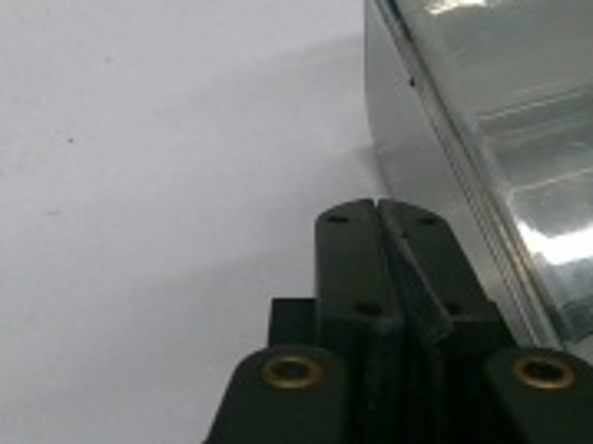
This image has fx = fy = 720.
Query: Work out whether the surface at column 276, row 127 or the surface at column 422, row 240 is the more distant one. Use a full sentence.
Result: Between the surface at column 276, row 127 and the surface at column 422, row 240, the more distant from the lens is the surface at column 276, row 127.
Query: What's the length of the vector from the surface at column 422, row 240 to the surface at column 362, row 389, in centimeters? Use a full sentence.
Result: The direct distance between the surface at column 422, row 240 and the surface at column 362, row 389 works out to 2.5 centimeters.
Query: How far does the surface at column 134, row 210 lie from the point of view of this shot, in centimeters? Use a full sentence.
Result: Seen from the camera, the surface at column 134, row 210 lies at a depth of 15.7 centimeters.
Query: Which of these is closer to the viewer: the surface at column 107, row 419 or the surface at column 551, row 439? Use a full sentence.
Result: For the surface at column 107, row 419 versus the surface at column 551, row 439, closer to the camera is the surface at column 551, row 439.
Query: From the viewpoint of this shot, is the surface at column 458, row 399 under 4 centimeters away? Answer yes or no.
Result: No.
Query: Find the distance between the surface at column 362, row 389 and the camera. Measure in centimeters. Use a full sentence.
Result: The photo places the surface at column 362, row 389 at a depth of 7.9 centimeters.
